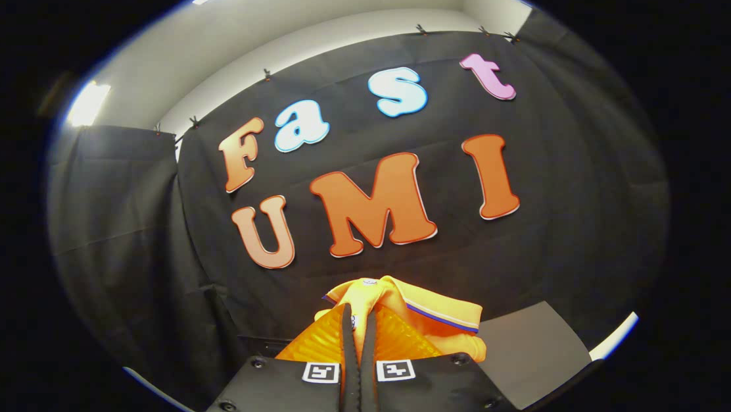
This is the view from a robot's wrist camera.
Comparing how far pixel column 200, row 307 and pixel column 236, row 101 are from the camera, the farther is pixel column 236, row 101.
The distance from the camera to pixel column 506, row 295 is 62.5 cm.
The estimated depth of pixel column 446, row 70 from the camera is 61.8 cm.
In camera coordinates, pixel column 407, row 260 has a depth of 69.2 cm.
